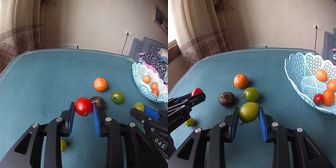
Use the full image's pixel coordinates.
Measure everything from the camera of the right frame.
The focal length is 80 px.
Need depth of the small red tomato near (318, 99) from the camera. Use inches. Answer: 5.1 inches from the camera.
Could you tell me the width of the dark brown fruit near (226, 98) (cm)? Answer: 4.2 centimeters
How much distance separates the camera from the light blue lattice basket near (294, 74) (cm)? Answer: I'd estimate 20.0 centimeters.
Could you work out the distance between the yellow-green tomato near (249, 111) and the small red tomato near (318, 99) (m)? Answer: Best guess: 0.151 meters.
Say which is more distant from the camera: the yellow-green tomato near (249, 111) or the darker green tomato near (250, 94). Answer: the darker green tomato
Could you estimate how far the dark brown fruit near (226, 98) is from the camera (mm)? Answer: Roughly 187 millimeters.
